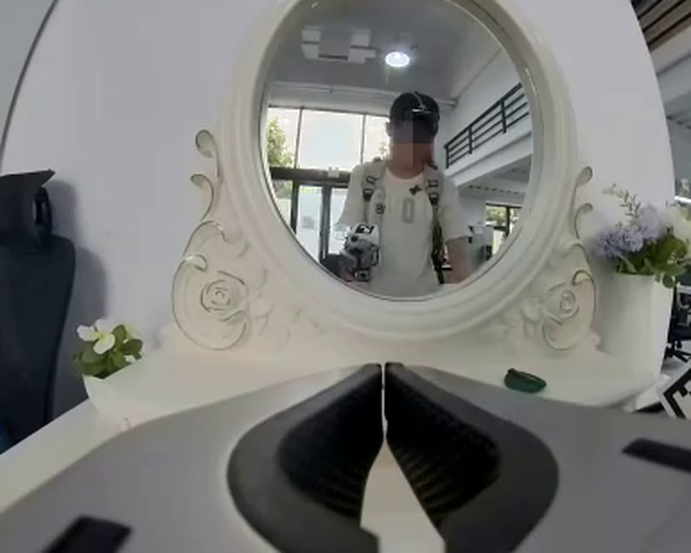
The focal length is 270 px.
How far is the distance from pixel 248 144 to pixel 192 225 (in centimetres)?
13.5

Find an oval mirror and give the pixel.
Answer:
(334, 81)

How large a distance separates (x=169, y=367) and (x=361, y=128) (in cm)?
43.7

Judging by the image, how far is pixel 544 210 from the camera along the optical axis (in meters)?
0.334

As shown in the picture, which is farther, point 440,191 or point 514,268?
point 440,191

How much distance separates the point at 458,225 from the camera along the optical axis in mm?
378

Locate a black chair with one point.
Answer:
(13,300)

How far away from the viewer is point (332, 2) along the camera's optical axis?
319 millimetres

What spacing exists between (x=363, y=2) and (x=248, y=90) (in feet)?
0.882

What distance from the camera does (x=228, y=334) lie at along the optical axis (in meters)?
0.368

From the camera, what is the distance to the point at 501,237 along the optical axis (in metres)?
0.371

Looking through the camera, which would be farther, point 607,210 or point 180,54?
point 607,210

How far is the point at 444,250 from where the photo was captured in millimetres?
381

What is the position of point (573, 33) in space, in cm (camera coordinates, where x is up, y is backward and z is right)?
(46.8, -28.8, 44.3)

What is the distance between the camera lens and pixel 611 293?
364 mm

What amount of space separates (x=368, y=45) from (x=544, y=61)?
0.302 meters

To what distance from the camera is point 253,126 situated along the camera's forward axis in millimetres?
328

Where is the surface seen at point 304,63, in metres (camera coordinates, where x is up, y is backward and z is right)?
(0.328, -0.345, -0.073)
